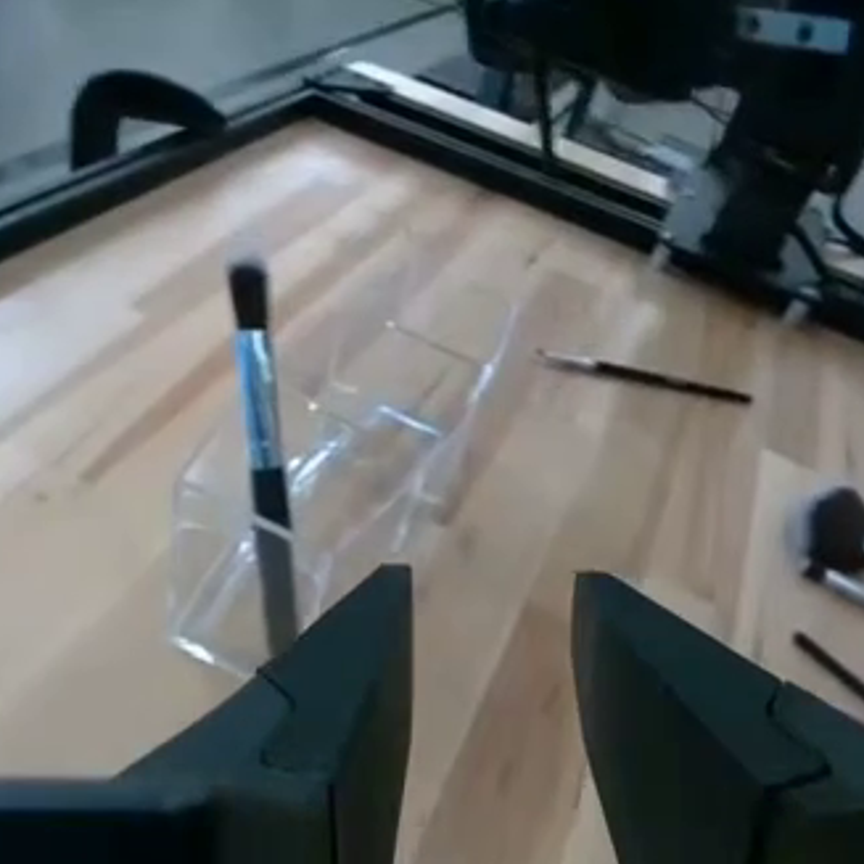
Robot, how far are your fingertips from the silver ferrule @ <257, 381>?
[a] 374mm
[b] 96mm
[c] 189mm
c

